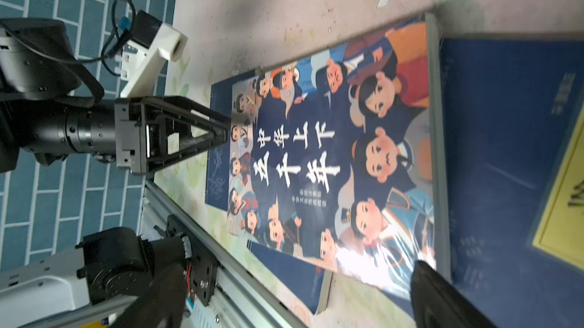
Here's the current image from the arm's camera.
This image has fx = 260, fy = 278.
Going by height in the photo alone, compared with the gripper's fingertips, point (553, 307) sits lower.
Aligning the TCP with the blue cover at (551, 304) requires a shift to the right.
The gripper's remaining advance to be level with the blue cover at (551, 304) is 1.7 centimetres.
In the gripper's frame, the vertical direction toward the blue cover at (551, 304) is down.
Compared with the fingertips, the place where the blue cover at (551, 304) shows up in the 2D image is lower.
